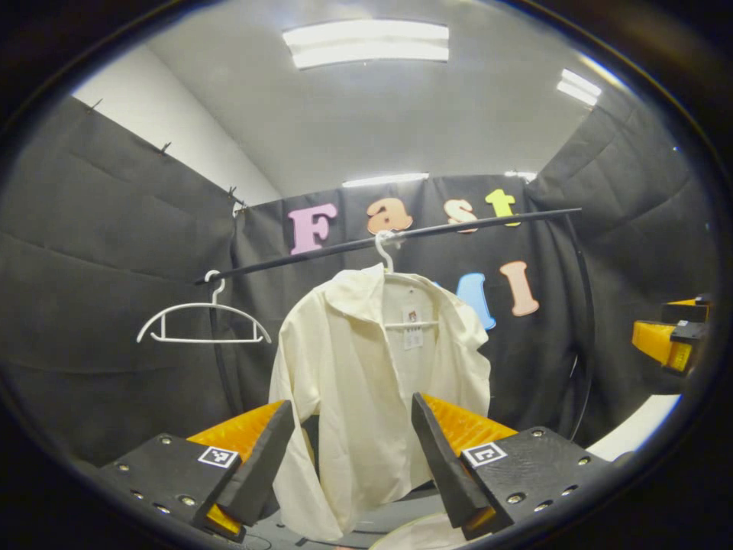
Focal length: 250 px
Please tell me the depth of the point at (437, 302) as seen from the camera. Answer in metres. Round it.
=> 0.5 metres
Which is farther from the spot the photo was taken from, the point at (237, 227) or the point at (368, 106)?
=> the point at (368, 106)
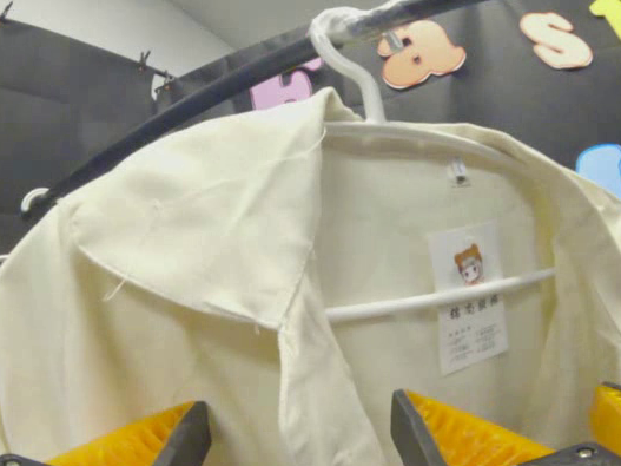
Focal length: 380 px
Please tell me the depth of the point at (482, 153) as seen from the camera. Answer in metres. Round it.
=> 0.2 metres
Which is farther from the spot the photo was taken from, the point at (180, 393) or the point at (331, 255)?
=> the point at (331, 255)
